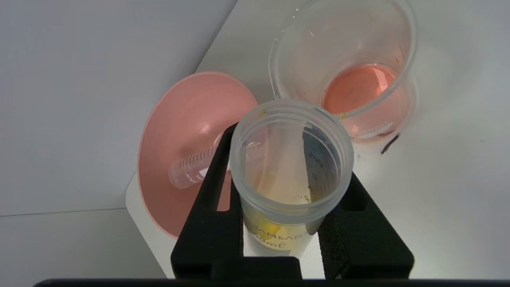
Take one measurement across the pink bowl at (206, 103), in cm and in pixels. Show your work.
Physical size ~ 14.6 cm
Opposite edges: (145, 206), (225, 74)
Apparent size = sqrt((225 - 145)**2 + (206 - 74)**2) = 154 px
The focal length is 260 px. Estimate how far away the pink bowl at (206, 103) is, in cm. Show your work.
Depth = focal length * physical size / apparent size = 260 * 14.6 / 154 = 24.6 cm
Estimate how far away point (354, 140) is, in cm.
23.1
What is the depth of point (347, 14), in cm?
16.6
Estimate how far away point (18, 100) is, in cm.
23.2
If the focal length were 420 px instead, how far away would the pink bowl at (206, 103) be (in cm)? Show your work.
Depth = focal length * physical size / apparent size = 420 * 14.6 / 154 = 39.8 cm
